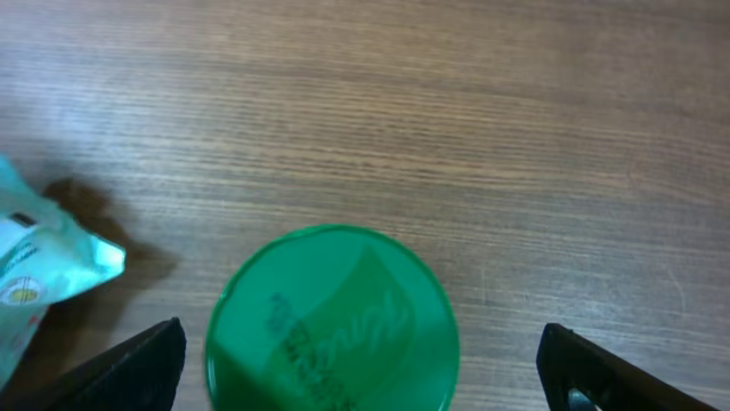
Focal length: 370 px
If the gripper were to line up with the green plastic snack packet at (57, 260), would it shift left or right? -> I'd say left.
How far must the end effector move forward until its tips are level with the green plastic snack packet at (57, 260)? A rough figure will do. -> Approximately 47 millimetres.
